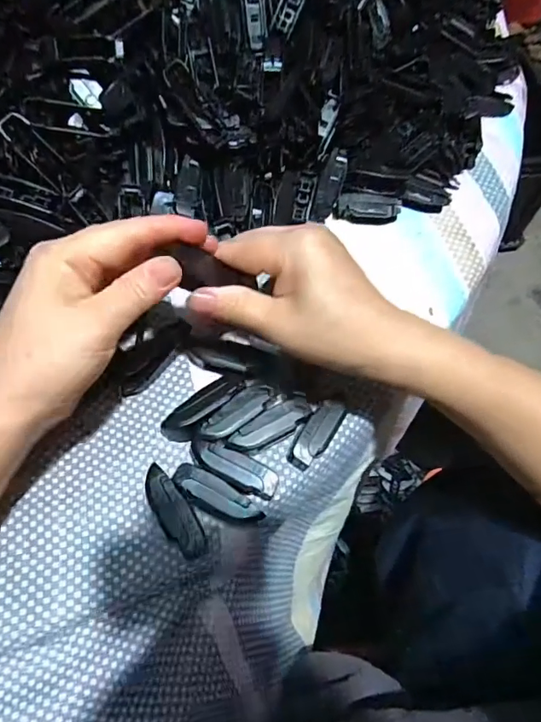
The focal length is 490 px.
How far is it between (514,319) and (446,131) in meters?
1.17

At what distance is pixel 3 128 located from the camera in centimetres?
28.5

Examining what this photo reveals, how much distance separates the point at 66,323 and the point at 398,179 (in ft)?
0.91

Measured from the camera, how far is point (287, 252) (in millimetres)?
239

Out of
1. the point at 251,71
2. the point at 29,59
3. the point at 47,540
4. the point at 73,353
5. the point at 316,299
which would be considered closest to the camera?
the point at 73,353

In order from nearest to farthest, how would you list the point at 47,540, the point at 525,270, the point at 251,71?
the point at 47,540 < the point at 251,71 < the point at 525,270

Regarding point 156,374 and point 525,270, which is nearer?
point 156,374

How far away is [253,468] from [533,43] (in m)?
2.03

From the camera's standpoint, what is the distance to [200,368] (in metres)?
0.32

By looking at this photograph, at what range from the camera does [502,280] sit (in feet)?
4.61

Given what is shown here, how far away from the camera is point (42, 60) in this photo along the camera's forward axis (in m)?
0.30

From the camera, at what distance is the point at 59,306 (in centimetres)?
21.3

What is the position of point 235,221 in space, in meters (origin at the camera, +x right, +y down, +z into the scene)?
(-0.024, -0.098, 0.343)

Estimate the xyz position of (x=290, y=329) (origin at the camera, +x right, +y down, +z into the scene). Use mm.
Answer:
(10, -16, 245)

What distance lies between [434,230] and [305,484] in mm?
222

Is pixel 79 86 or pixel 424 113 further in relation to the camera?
pixel 424 113

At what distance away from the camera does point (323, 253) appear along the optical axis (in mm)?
236

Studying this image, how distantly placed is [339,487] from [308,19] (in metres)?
0.35

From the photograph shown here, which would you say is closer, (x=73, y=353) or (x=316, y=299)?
(x=73, y=353)

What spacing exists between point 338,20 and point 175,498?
355mm

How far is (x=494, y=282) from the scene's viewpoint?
4.647ft

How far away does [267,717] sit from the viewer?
0.34 m

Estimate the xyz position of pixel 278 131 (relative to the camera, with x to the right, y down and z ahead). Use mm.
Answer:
(6, -163, 346)
